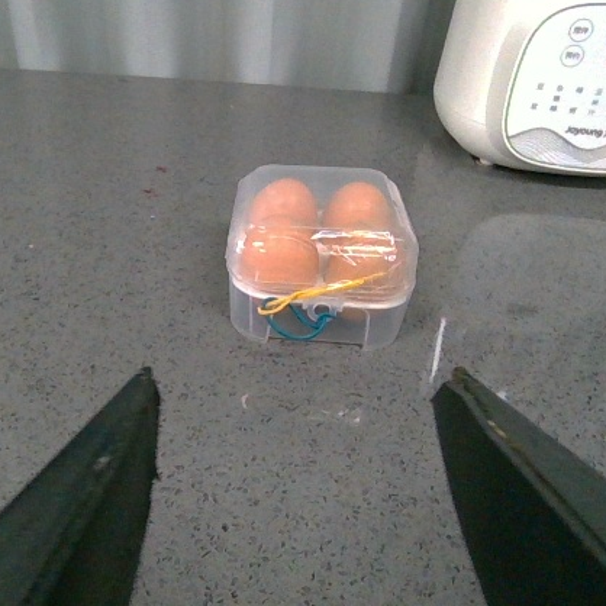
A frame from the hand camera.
From the tips of the fingers, how far is it to the egg at (280, 261)?
Answer: 193 millimeters
Relative to the gripper, how far over to the left or right is the box at (322, 244)?
Answer: 33 millimeters right
How far should I advance the hand so its fingertips are level with the box at (322, 244)?
Answer: 192 millimeters
